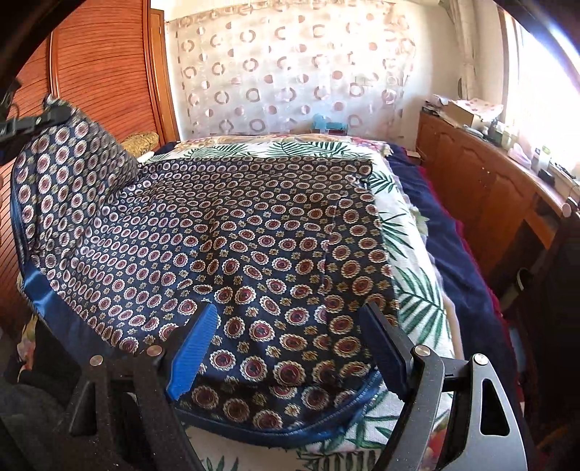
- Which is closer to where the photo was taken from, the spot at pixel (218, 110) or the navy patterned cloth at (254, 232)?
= navy patterned cloth at (254, 232)
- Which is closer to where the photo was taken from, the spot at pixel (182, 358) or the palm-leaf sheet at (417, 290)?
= spot at pixel (182, 358)
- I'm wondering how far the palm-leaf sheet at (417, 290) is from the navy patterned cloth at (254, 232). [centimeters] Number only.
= 17.0
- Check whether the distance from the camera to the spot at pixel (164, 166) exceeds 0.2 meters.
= yep
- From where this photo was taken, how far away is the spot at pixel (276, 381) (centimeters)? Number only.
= 12.7
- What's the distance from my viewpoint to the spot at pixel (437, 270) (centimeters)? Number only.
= 56.0
